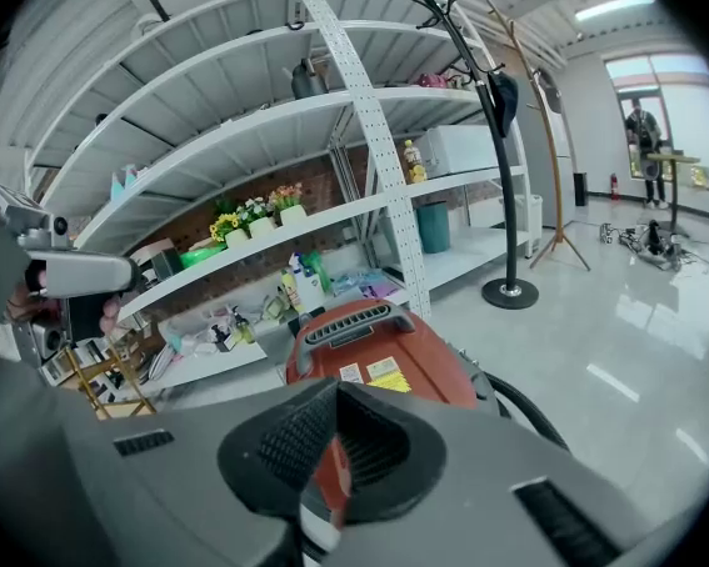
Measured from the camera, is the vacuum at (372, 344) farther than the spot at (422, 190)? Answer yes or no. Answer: no
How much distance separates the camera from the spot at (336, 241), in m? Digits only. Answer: 1.338
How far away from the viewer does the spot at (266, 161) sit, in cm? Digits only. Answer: 93.3
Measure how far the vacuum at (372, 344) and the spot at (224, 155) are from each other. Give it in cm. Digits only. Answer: 96.6
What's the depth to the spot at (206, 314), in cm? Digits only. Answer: 99.7
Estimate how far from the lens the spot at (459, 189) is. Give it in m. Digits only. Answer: 1.434
